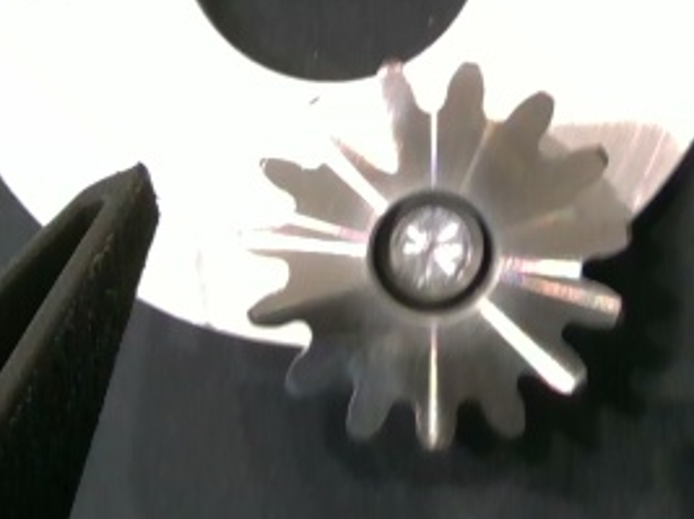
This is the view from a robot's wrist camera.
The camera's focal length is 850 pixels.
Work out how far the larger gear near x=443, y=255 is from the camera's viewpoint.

~10.5 cm

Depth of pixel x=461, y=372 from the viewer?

~10.4 cm

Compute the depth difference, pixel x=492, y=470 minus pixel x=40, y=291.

~4.8 cm

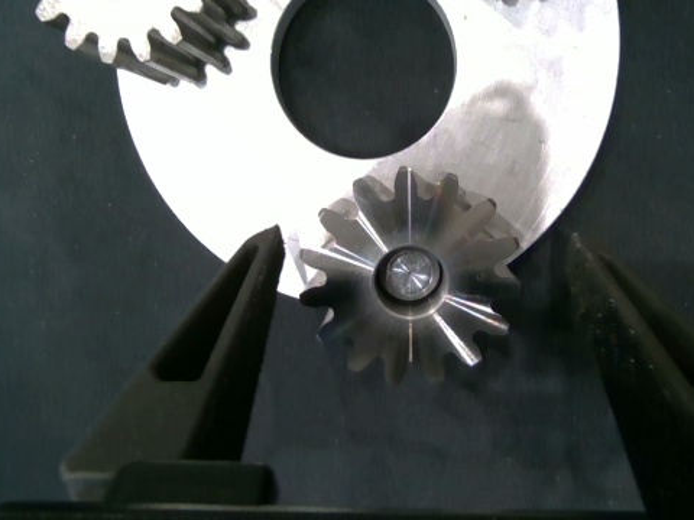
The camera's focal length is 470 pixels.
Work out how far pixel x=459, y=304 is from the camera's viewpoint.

~10.6 cm

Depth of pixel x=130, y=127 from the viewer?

~14.0 cm

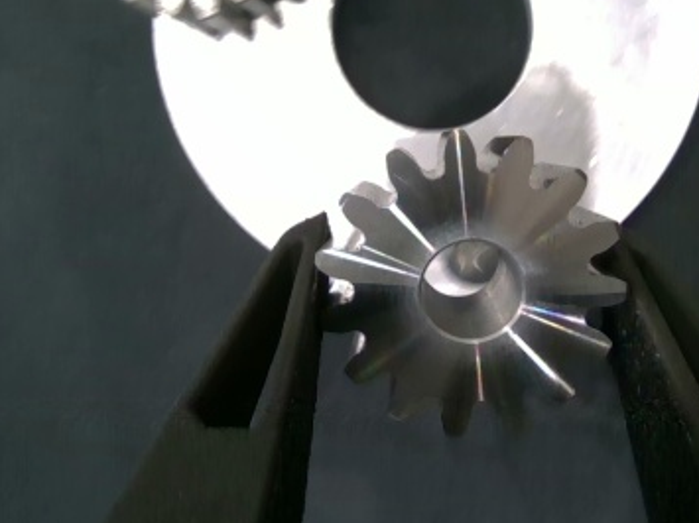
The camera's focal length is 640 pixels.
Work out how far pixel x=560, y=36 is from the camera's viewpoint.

~15.9 cm

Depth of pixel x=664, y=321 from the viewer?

~9.0 cm

